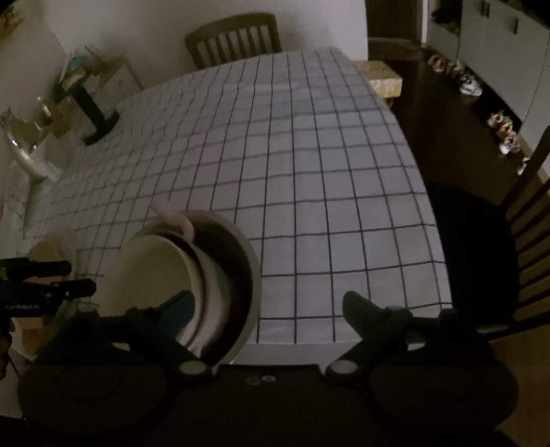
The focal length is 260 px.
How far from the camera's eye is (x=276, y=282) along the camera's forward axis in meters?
0.274

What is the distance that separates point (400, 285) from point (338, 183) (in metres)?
0.152

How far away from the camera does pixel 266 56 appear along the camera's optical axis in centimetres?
57.8

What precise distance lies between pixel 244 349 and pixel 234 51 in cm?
134.4

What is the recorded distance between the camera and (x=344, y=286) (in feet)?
0.837

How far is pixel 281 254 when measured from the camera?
0.947ft

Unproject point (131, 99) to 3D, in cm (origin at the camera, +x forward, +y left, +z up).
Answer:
(64.6, 44.1, 43.1)

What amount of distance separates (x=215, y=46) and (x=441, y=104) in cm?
161.0

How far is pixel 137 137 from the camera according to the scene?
1.646 feet

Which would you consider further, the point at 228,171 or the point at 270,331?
the point at 228,171

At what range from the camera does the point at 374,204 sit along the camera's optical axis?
293 mm

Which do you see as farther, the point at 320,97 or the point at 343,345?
the point at 320,97

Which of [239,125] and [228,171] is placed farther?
[239,125]

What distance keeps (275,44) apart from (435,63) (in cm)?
185.1

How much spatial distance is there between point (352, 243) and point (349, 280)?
0.044 meters

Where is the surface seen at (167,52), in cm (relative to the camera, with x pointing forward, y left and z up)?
(103.1, 54.5, 97.6)

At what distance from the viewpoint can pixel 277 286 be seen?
0.892ft

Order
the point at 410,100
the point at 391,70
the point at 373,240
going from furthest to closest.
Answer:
1. the point at 410,100
2. the point at 391,70
3. the point at 373,240

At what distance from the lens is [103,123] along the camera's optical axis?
1.774 feet

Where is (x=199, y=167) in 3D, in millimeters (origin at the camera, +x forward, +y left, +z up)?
(392, 113, 108)

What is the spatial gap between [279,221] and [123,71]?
138.0 centimetres

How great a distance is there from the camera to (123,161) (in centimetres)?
46.8

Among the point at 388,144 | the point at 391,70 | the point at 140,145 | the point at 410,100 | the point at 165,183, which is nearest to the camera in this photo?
the point at 388,144
